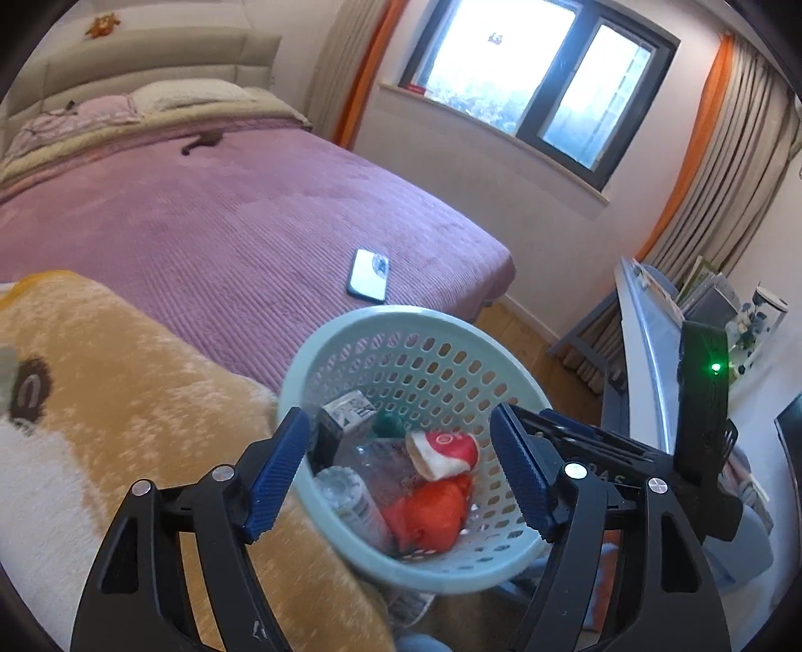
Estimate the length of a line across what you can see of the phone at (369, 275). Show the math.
Physical span ≈ 8.0 cm
Opposite edges: (349, 271), (387, 280)
Span in pixels = √((387 - 349)² + (280 - 271)²) = 39 px
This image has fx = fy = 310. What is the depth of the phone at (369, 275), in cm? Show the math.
Distance from the camera = focal length · physical span / span in pixels = 310 · 8.0 / 39 = 63.6 cm
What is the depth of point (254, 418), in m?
0.17
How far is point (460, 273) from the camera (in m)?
0.80
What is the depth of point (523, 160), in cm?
142.1
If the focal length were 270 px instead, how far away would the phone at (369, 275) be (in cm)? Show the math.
Distance from the camera = focal length · physical span / span in pixels = 270 · 8.0 / 39 = 55.4 cm
